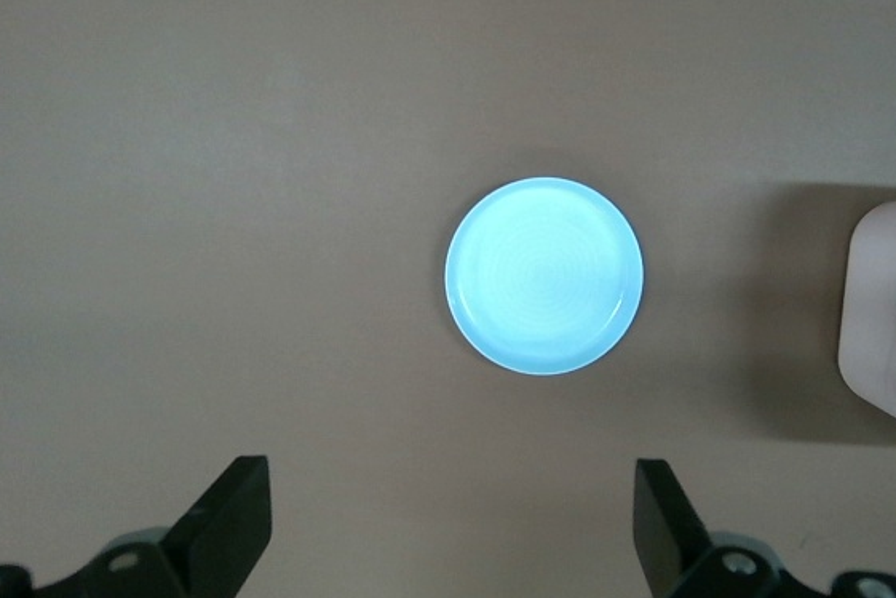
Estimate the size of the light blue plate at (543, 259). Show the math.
Real size ≈ 18.6 cm
Opposite edges: (544, 178), (544, 374)
Size in pixels = 374 - 178 = 196 px
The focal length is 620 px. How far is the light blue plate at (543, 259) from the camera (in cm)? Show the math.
Distance from the camera = focal length × real size / size in pixels = 620 × 18.6 / 196 = 58.8 cm
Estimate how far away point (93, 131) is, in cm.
57.5
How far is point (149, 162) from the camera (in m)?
0.579
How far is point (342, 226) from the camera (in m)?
0.589
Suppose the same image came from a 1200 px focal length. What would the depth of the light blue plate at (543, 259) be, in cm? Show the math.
Distance from the camera = focal length × real size / size in pixels = 1200 × 18.6 / 196 = 113.9 cm
